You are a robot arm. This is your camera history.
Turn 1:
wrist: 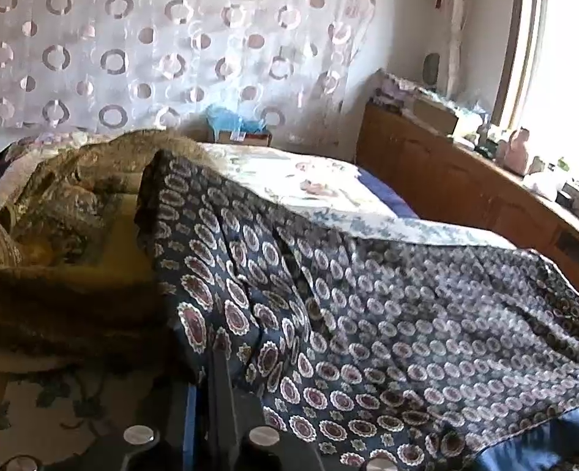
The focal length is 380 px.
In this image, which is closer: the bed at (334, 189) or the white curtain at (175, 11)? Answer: bed
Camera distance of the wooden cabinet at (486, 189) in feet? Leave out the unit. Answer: 5.1
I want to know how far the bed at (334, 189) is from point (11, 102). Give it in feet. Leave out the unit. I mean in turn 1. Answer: 5.6
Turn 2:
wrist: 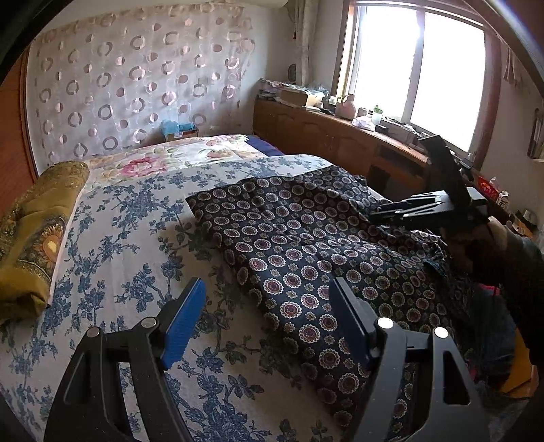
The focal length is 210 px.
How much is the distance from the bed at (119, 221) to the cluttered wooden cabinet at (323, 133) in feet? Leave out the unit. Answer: 5.2
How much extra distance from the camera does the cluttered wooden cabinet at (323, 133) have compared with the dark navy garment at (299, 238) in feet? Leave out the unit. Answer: 4.1
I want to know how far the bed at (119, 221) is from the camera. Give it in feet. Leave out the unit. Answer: 0.8
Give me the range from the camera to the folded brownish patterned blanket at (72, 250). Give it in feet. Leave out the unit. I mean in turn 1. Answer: 0.7
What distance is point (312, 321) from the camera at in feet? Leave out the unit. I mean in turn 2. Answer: 0.5
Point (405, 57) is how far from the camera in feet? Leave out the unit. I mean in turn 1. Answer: 7.4
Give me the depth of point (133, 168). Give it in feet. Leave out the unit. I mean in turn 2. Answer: 2.8
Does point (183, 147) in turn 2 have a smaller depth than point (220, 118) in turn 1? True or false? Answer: true
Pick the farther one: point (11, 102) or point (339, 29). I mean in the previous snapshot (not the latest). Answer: point (339, 29)
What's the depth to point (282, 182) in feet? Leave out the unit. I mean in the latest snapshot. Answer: 0.9
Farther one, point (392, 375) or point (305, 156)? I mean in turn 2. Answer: point (305, 156)
